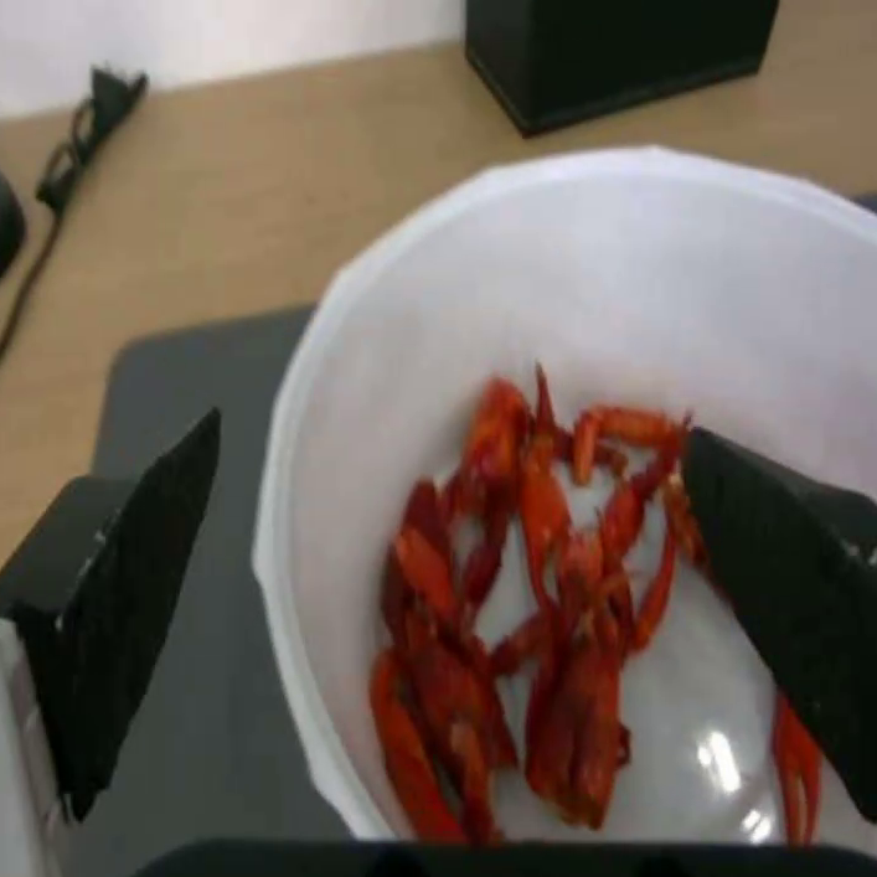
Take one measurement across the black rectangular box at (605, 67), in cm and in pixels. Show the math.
True span ≈ 21.6 cm
Edge pixels: (475, 67), (758, 67)
Span in pixels = 758 - 475 = 283 px
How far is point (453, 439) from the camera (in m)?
0.267
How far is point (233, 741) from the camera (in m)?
0.237
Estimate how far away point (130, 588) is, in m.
0.097
